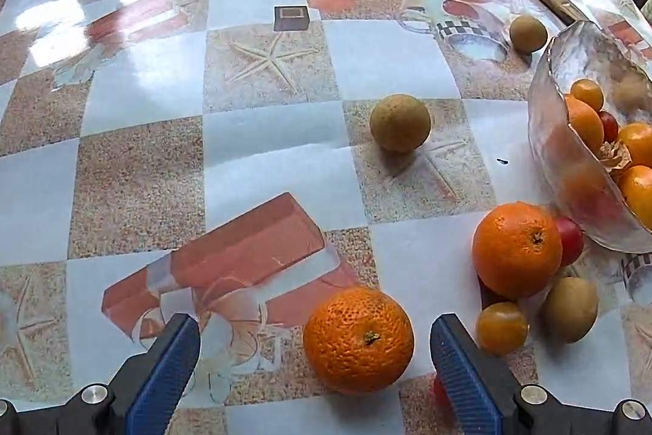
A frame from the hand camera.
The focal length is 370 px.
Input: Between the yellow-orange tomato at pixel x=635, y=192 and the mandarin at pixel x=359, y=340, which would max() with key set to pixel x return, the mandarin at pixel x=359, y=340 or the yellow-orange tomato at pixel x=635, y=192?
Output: the yellow-orange tomato
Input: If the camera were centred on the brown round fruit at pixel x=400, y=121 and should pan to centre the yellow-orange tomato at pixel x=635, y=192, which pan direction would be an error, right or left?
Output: left
